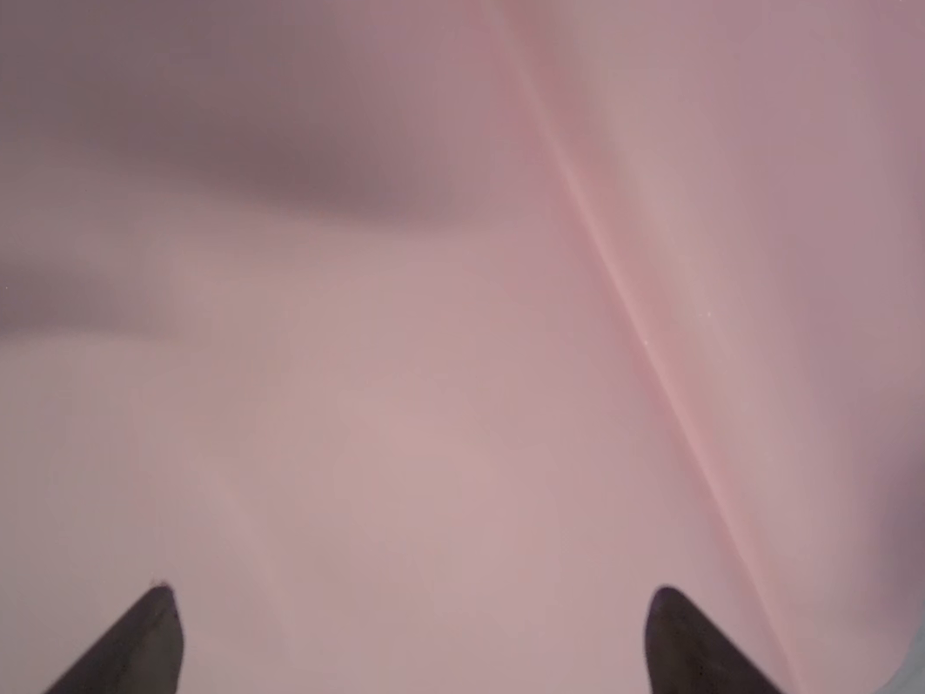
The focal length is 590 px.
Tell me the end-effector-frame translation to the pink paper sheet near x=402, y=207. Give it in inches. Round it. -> Move the gripper 0 inches to the left, 1 inch up and 3 inches forward.
